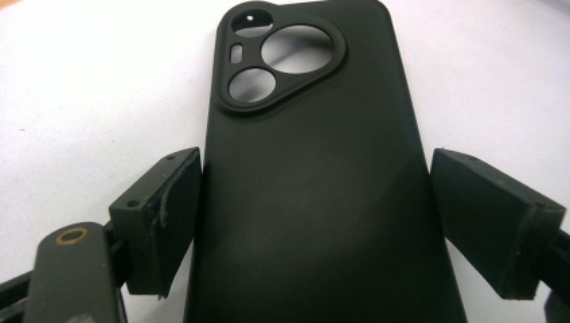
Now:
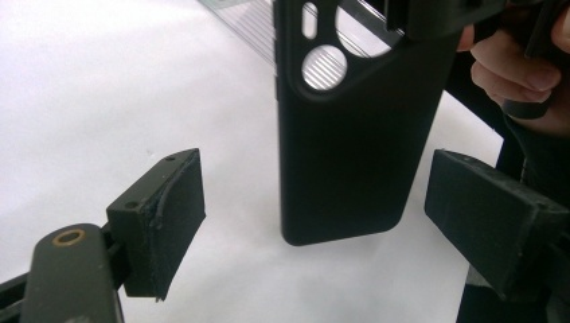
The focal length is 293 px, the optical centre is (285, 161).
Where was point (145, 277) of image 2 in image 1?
on the gripper
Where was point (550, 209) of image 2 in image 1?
on the gripper
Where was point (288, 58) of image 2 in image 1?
moved
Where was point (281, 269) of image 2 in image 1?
out of view
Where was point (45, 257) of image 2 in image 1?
on the gripper
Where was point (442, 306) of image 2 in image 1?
out of view
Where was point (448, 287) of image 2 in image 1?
out of view
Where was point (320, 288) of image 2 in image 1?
out of view
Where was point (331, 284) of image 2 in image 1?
out of view
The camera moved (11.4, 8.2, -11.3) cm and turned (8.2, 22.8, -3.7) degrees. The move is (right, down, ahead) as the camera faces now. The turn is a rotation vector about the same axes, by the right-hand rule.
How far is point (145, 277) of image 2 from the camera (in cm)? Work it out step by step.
Same point in image 1: it moves with the camera, so can't triangulate
Depth by eye ≈ 7.2 cm
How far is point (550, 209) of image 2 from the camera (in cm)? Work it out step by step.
Same point in image 1: it moves with the camera, so can't triangulate
Depth by eye ≈ 6.7 cm
